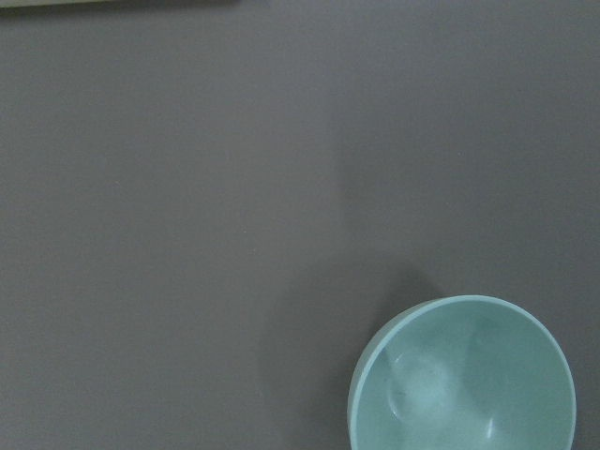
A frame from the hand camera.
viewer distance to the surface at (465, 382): 29.4 cm
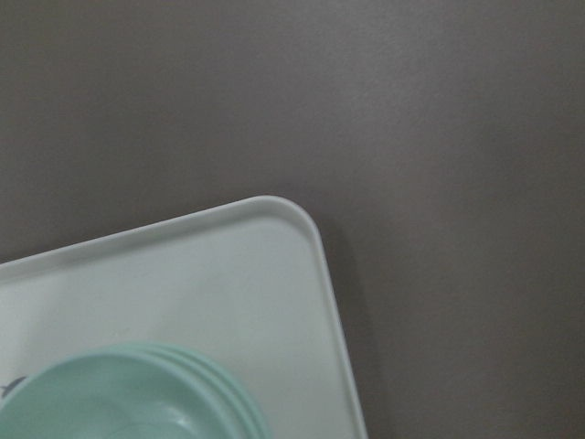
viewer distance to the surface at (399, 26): 27.4 cm
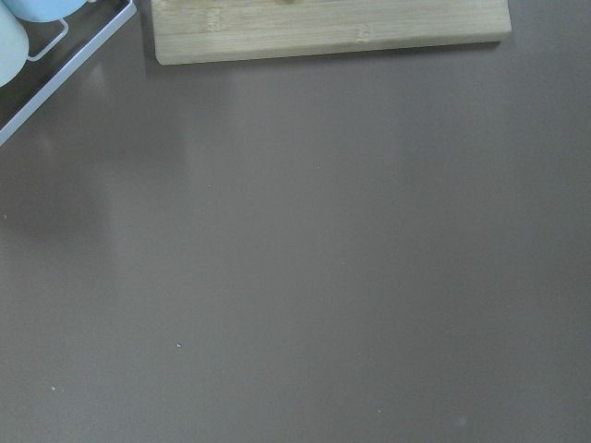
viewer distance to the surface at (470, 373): 39.7 cm
